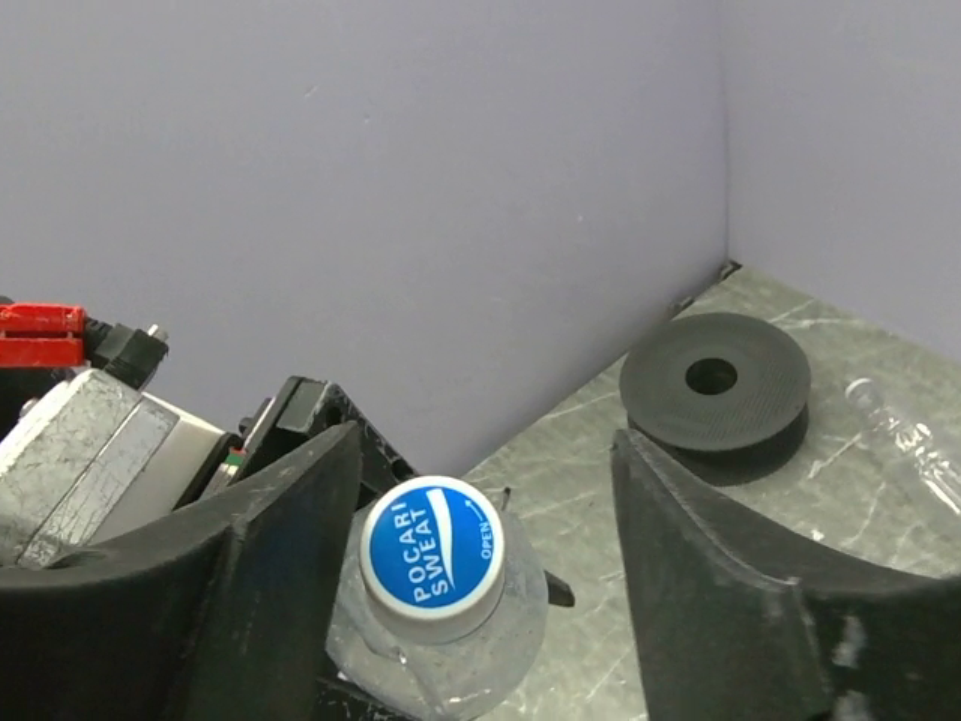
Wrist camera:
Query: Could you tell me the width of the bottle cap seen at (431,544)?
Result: 2.8cm
